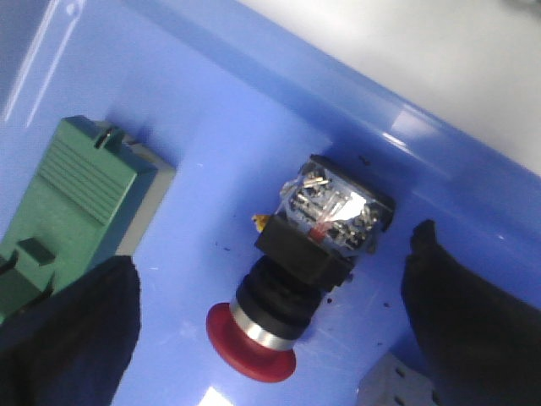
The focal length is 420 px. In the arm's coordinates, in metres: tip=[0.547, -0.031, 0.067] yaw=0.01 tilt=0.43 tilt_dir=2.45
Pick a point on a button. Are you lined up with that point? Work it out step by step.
Button: pixel (296, 274)
Spot straight below the gripper: (288, 283)
Offset right in the image ≈ 0.002 m
Offset up in the image ≈ 0.003 m
Image right, in the arm's axes = (cos(yaw), sin(yaw)) = (cos(0.01), sin(0.01)) = (1.000, 0.010)
Image up, in the arm's axes = (-sin(yaw), cos(yaw)) = (-0.010, 1.000)
Move = offset right × image right + offset up × image up = 0.002 × (1.000, 0.010) + 0.003 × (-0.010, 1.000) = (0.002, 0.003) m
New position = tip + move = (0.547, -0.031) + (0.002, 0.003) = (0.549, -0.028) m
Length of the move = √(0.002² + 0.003²) = 0.004 m
Lined up (within 0.02 m)? 0.004 < 0.02, so yes
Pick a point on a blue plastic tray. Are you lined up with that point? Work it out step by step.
Blue plastic tray: pixel (212, 111)
Spot straight below the gripper: (288, 283)
Offset right in the image ≈ -0.041 m
Offset up in the image ≈ 0.057 m
Image right, in the arm's axes = (cos(yaw), sin(yaw)) = (cos(0.01), sin(0.01)) = (1.000, 0.010)
Image up, in the arm's axes = (-sin(yaw), cos(yaw)) = (-0.010, 1.000)
Move = offset right × image right + offset up × image up = -0.041 × (1.000, 0.010) + 0.057 × (-0.010, 1.000) = (-0.042, 0.057) m
New position = tip + move = (0.547, -0.031) + (-0.042, 0.057) = (0.505, 0.026) m
Length of the move = √((-0.042)² + 0.057²) = 0.071 m
Lined up (within 0.02 m)? 0.071 ≥ 0.02, so no
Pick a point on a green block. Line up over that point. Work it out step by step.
Green block: pixel (80, 204)
Spot straight below the gripper: (288, 283)
Offset right in the image ≈ -0.079 m
Offset up in the image ≈ 0.021 m
Image right, in the arm's axes = (cos(yaw), sin(yaw)) = (cos(0.01), sin(0.01)) = (1.000, 0.010)
Image up, in the arm's axes = (-sin(yaw), cos(yaw)) = (-0.010, 1.000)
Move = offset right × image right + offset up × image up = -0.079 × (1.000, 0.010) + 0.021 × (-0.010, 1.000) = (-0.079, 0.020) m
New position = tip + move = (0.547, -0.031) + (-0.079, 0.020) = (0.468, -0.011) m
Length of the move = √((-0.079)² + 0.020²) = 0.081 m
Lined up already (within 0.02 m)? 0.081 ≥ 0.02, so no
